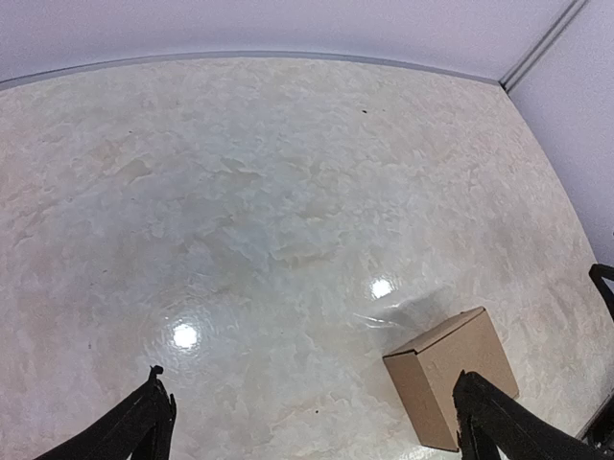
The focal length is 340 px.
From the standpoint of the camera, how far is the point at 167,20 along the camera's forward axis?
1.278 feet

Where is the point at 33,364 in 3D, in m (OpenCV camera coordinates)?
(-0.254, 0.124, 0.223)

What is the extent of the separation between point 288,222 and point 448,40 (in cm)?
51.7

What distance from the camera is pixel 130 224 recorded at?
0.31m

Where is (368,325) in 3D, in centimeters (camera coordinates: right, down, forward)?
(6.2, 9.7, 33.5)

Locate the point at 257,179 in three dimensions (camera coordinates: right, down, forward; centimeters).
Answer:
(-5.6, -5.7, 37.3)

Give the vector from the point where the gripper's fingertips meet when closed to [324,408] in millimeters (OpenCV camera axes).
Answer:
(14, 116, 193)

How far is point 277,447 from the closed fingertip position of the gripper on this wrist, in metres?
0.22

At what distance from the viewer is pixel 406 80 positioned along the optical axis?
21.64 inches

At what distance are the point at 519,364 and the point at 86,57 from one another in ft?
2.47

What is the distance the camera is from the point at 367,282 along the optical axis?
0.36m

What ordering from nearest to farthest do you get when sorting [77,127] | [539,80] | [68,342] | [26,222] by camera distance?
[68,342], [26,222], [77,127], [539,80]

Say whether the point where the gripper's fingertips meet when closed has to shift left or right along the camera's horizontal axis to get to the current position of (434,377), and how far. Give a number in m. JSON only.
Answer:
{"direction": "right", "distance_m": 0.109}

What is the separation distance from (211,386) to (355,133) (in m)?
0.36

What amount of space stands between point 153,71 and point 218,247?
0.28 meters

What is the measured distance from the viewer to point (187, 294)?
0.30 metres

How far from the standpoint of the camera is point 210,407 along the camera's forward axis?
0.857 ft

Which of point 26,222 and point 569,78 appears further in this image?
point 569,78

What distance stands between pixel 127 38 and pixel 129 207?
278 mm

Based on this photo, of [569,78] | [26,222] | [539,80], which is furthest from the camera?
[539,80]

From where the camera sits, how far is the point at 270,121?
1.363ft

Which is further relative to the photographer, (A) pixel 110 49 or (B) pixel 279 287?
(A) pixel 110 49

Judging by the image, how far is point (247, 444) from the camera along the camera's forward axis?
0.837 feet

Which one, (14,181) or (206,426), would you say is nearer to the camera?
(206,426)

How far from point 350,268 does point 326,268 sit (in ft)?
0.09

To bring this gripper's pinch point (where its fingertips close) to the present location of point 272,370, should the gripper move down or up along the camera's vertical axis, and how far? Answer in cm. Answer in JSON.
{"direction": "down", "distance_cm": 7.7}

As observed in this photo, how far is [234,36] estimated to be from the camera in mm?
458
